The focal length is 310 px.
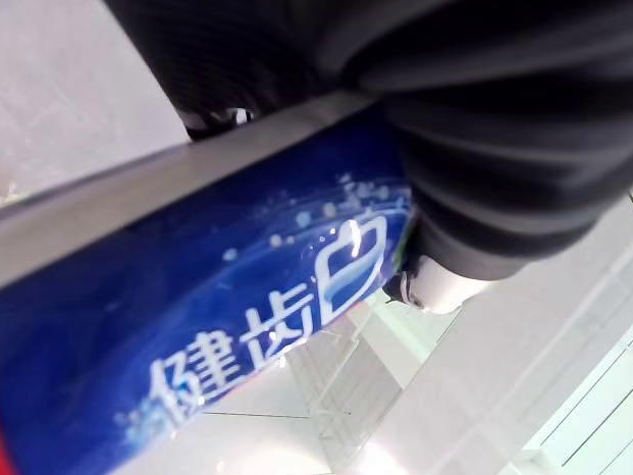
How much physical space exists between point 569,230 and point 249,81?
7.5 centimetres

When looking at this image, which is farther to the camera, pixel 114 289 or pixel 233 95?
pixel 233 95

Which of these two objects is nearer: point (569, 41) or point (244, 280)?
point (569, 41)

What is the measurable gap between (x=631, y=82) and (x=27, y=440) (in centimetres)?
10.2

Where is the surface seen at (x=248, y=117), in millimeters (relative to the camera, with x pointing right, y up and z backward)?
(-17, 30, -80)

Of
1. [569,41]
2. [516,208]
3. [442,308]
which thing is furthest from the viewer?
[442,308]

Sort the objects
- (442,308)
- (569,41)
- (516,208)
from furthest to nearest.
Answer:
1. (442,308)
2. (516,208)
3. (569,41)

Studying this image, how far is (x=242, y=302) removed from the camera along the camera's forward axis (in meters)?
0.064

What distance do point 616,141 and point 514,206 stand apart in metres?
0.017

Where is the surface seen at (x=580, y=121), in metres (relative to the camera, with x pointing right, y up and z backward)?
(0.038, 0.017, -0.044)

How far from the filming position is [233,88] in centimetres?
7.2

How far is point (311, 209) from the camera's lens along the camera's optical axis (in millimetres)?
65

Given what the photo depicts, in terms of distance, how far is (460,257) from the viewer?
7.7 centimetres

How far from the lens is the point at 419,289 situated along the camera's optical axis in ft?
0.314

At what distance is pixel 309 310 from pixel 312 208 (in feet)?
0.083

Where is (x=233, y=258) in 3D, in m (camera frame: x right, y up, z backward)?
(-0.016, -0.004, -0.061)

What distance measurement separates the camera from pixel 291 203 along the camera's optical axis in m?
0.063

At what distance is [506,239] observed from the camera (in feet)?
0.214

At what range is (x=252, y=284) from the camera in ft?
0.209

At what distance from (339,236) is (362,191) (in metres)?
0.012

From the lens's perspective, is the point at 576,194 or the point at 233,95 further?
the point at 233,95

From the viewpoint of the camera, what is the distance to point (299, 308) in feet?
0.236
